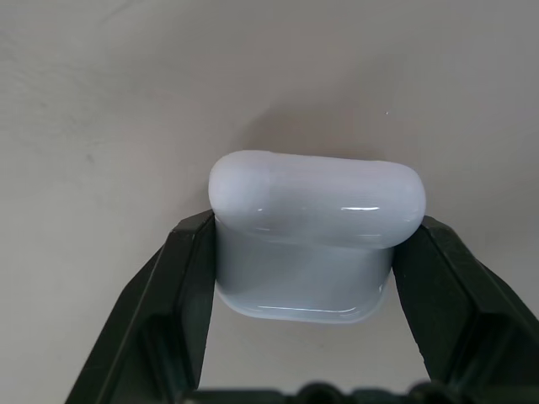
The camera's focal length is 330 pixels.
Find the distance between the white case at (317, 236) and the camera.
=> 8.0 centimetres
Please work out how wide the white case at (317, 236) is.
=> 4.6 centimetres
